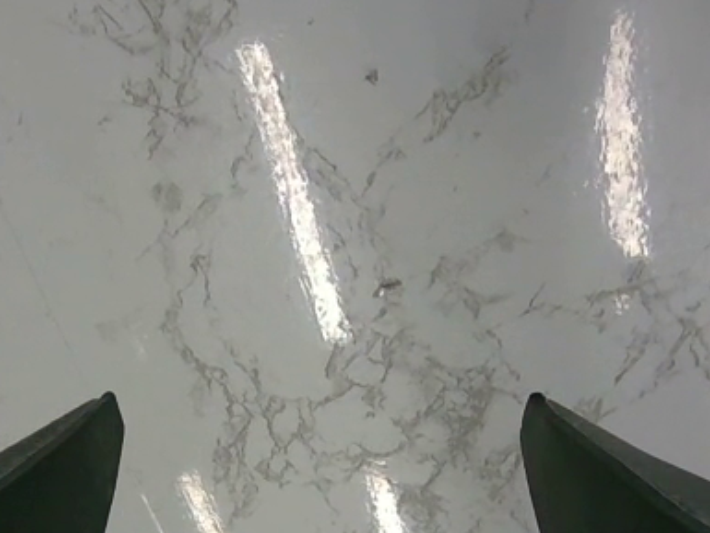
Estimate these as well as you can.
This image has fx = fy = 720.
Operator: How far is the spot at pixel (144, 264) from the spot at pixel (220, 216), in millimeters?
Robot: 45 mm.
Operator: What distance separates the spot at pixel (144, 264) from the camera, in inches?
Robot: 12.2 in.
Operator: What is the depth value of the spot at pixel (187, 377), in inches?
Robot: 13.0 in.
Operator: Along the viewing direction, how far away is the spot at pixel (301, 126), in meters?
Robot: 0.269 m.
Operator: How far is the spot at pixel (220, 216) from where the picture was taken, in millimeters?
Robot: 292 mm.
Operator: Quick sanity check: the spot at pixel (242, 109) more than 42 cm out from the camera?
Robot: No.
